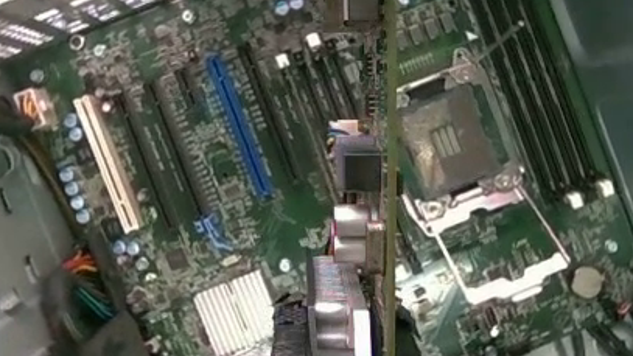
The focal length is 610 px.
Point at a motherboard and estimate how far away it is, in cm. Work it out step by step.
Pixel: (193, 132)
Edges: (97, 235), (578, 85)
Span in pixels = √((578 − 97)² + (235 − 85)²) = 504 px
Real span ≈ 31.1 cm
Distance = focal length × real span / span in pixels = 610 × 31.1 / 504 = 37.6 cm
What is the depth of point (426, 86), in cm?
37.6
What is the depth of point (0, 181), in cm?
32.4
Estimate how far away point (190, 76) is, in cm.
37.6
